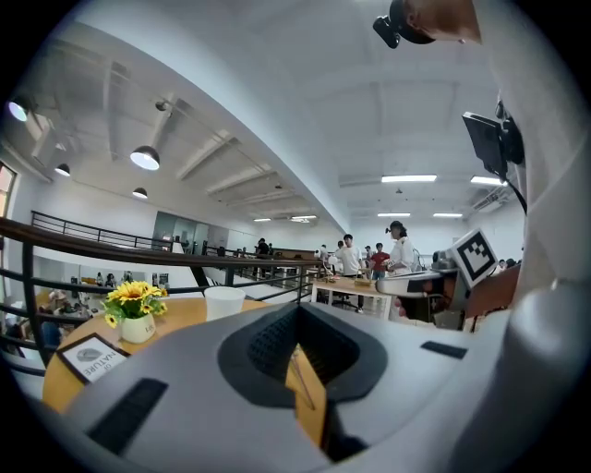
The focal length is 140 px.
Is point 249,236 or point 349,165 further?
point 249,236

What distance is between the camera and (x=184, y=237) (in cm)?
480.1

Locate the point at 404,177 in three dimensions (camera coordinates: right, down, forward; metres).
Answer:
(2.095, -1.143, 2.173)

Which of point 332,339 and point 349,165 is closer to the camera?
point 332,339

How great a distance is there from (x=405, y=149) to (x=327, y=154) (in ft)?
5.832

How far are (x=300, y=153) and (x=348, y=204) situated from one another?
3840 millimetres

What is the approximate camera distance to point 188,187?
453.5cm

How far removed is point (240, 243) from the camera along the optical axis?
5.776m

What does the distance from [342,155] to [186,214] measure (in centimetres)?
571.3

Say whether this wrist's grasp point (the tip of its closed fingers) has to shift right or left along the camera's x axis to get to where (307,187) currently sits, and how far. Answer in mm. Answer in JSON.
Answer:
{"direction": "right", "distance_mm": 165}

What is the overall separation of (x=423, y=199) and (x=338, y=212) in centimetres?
329.6

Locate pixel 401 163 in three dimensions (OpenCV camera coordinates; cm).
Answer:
(256.6, -179.6, 266.8)

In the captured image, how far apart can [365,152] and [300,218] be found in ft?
11.670

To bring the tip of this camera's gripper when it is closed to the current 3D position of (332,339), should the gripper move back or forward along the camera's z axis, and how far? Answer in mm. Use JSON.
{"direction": "back", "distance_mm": 42}

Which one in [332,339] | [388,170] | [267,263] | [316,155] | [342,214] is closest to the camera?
[332,339]

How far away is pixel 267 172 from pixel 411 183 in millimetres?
4190

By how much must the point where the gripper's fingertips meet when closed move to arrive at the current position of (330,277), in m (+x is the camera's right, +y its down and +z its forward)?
(0.463, 0.500, 1.710)

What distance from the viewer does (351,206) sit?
5.241 m

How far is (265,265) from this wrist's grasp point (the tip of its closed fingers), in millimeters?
1294

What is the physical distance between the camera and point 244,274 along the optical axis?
14.681 ft

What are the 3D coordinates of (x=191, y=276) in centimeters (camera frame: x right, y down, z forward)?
(-280.5, 107.8, 319.1)

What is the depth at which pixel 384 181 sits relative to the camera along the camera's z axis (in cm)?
243.8

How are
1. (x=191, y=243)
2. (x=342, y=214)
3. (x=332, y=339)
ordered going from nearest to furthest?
(x=332, y=339) < (x=342, y=214) < (x=191, y=243)

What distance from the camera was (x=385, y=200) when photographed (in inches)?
172.47

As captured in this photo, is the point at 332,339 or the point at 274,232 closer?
the point at 332,339

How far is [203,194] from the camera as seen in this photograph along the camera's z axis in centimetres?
512.1

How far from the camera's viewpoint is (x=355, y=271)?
2.703m
